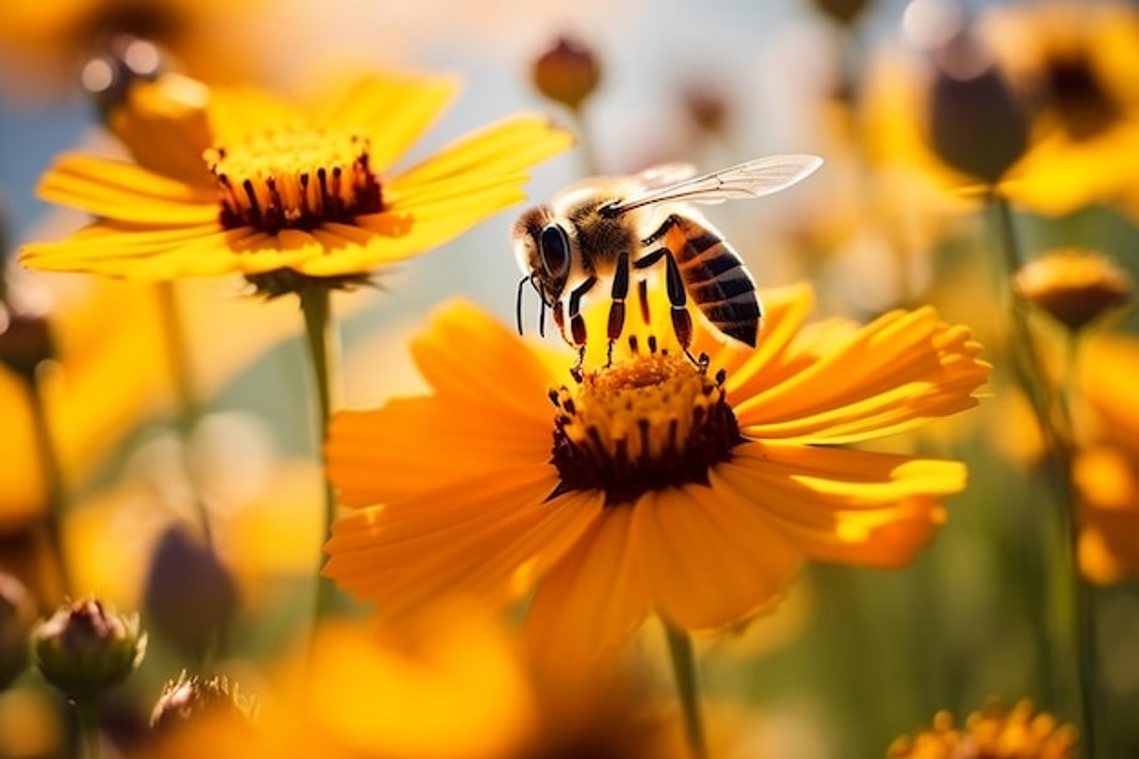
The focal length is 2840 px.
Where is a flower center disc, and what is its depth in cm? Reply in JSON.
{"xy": [641, 428], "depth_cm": 14.3}
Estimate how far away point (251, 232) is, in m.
0.151
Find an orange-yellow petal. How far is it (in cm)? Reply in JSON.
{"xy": [455, 541], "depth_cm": 13.4}
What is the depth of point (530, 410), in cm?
15.1
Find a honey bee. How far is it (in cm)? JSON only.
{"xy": [643, 242], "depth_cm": 16.6}
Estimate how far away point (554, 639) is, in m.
0.124
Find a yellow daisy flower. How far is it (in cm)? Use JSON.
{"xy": [643, 468], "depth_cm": 14.2}
